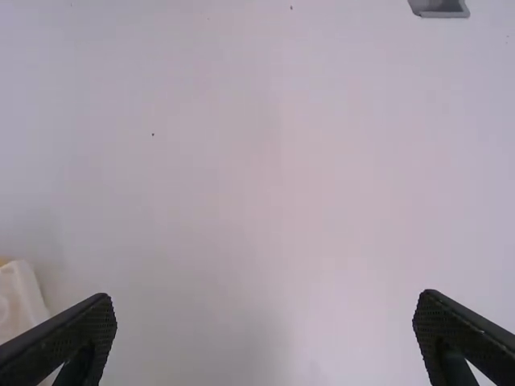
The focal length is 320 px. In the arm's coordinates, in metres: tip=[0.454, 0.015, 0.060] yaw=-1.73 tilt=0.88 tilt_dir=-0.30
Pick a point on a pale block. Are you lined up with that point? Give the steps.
Pale block: pixel (18, 297)
Where the gripper would land if lowered straight down: (238, 321)
Offset right in the picture ≈ -0.103 m
Offset up in the picture ≈ 0.009 m
Picture right, in the arm's axes = (cos(yaw), sin(yaw)) = (cos(-1.73), sin(-1.73)) = (-0.159, -0.987)
Picture up, in the arm's axes = (-sin(yaw), cos(yaw)) = (0.987, -0.159)
Move = offset right × picture right + offset up × picture up = -0.103 × (-0.159, -0.987) + 0.009 × (0.987, -0.159) = (0.025, 0.100) m
Target = tip + move = (0.454, 0.015) + (0.025, 0.100) = (0.479, 0.115) m
Distance to move = √(0.025² + 0.100²) = 0.103 m
Lined up (within 0.02 m)? 0.103 ≥ 0.02, so no
